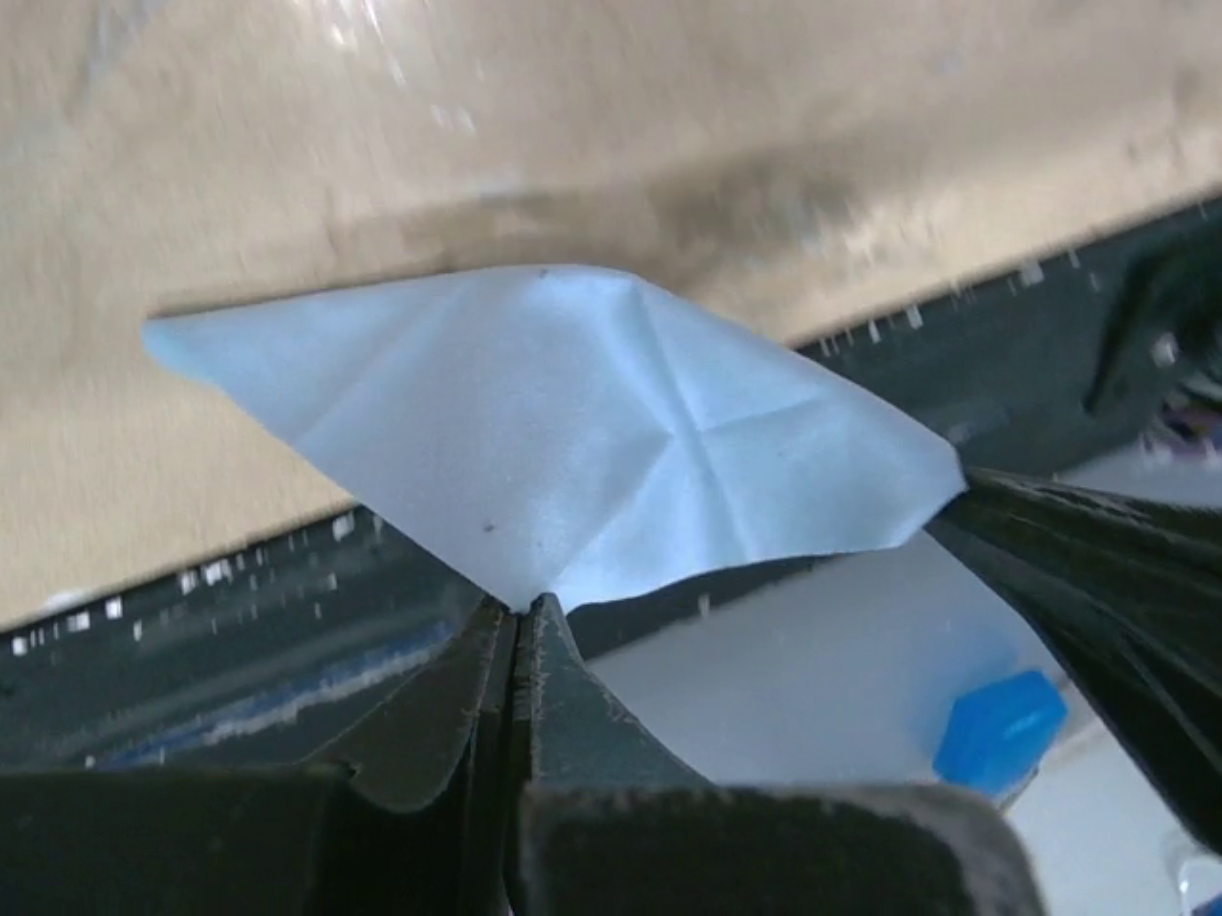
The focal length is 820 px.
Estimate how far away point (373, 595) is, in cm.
23.5
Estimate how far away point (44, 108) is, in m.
0.13
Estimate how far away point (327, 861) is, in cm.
3.5
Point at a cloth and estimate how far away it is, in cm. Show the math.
Location: (565, 429)
Opposite edges: (531, 267), (581, 604)
Size in the image = sqrt((581 - 531)^2 + (604 - 267)^2) = 341 px
True size: about 6.9 cm
Depth = focal length * true size / size in the image = 820 * 6.9 / 341 = 16.6 cm
